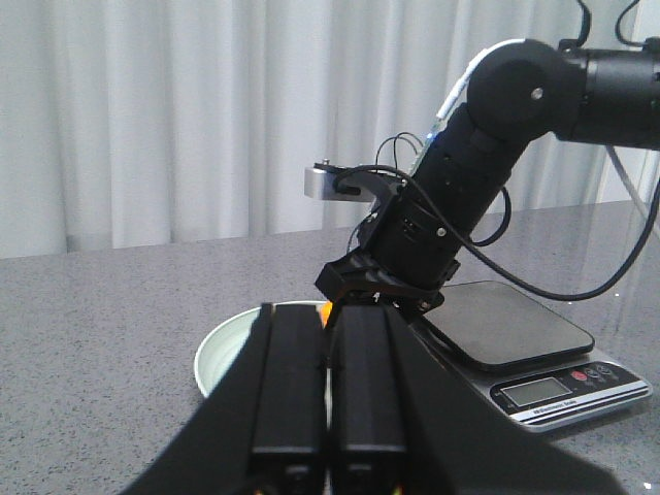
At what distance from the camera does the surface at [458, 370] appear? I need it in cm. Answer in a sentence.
Along the camera's viewing axis, the surface at [458, 370] is 42.8 cm out.
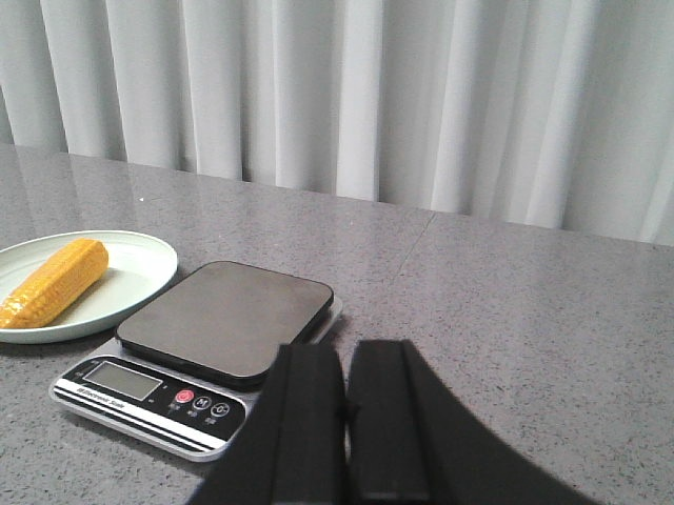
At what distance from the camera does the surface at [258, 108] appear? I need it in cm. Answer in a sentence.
Along the camera's viewing axis, the surface at [258, 108] is 84.1 cm out.
